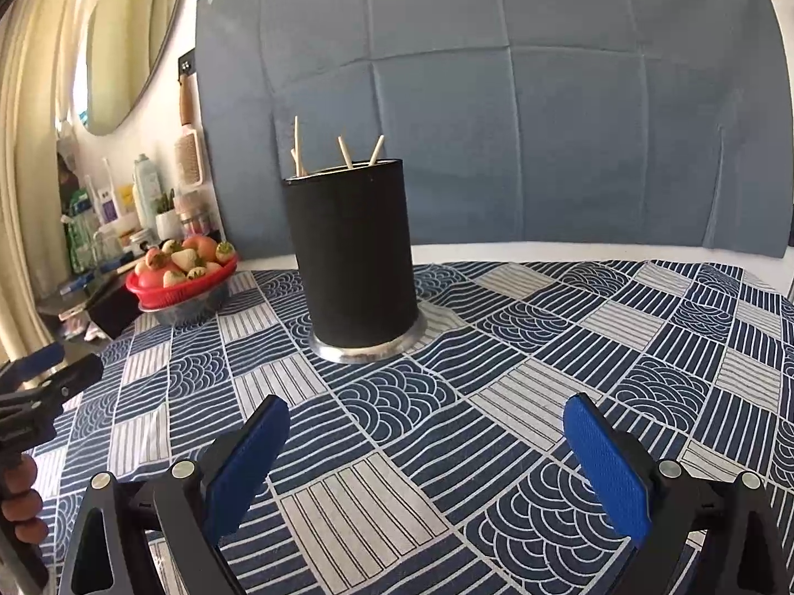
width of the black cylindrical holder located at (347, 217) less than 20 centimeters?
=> yes
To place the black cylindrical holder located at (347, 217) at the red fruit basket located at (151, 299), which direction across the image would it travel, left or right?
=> left
